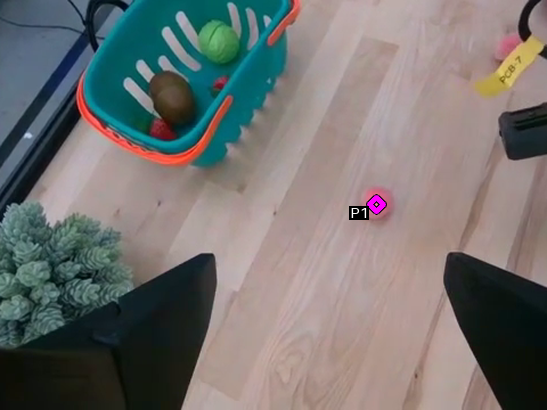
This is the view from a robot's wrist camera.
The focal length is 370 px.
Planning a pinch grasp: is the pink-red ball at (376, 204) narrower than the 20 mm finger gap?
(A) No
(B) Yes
(A) No
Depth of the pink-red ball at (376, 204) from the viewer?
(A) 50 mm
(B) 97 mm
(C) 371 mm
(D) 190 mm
(C) 371 mm
